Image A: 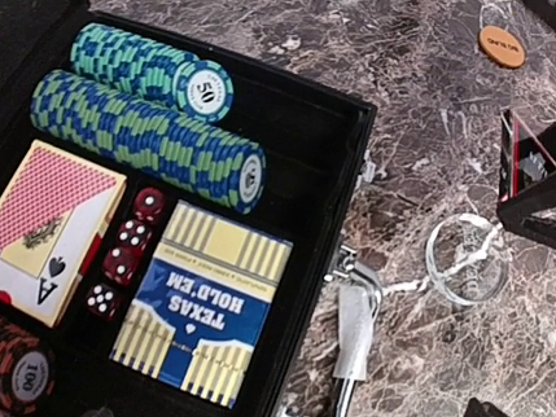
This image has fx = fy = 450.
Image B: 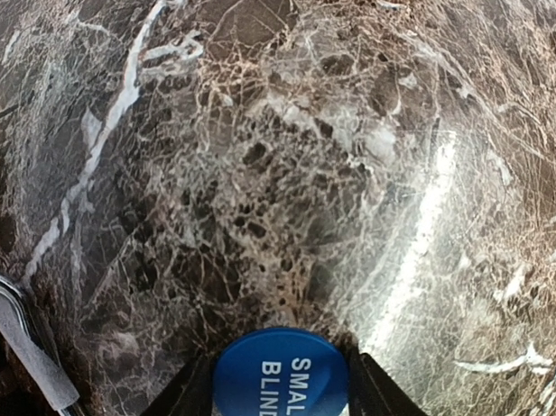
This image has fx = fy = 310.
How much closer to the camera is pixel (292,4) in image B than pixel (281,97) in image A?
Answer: 18.7 centimeters.
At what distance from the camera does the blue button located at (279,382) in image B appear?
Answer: 9.1 centimeters.
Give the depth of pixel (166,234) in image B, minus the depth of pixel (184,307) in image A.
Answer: -12.1 centimeters.
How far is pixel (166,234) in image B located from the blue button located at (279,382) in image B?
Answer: 6.0 centimeters.
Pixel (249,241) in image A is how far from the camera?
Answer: 23.0 centimeters.
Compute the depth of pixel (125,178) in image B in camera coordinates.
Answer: 9.1 centimeters.
